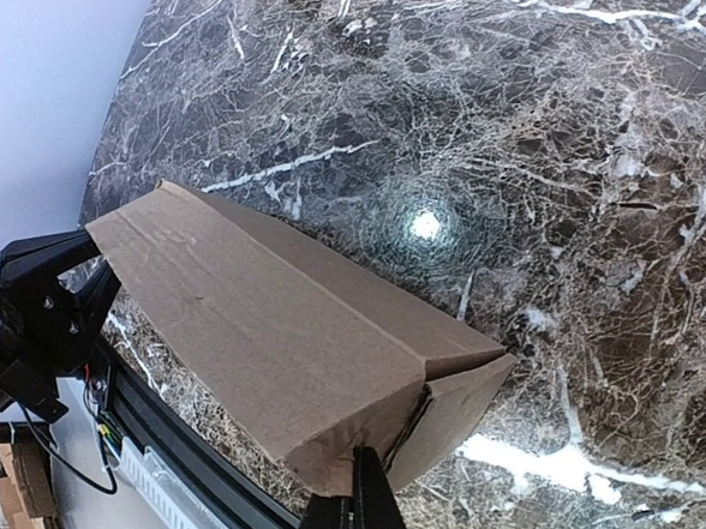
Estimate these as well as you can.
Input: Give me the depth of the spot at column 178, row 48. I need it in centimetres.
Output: About 41.8 cm
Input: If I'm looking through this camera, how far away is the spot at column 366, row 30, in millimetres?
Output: About 248 mm
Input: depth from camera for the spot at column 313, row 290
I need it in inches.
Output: About 5.3 in
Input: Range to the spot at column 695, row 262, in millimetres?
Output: About 131 mm
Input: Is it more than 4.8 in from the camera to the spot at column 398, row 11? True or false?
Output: True
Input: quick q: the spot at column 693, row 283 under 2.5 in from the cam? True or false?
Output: False
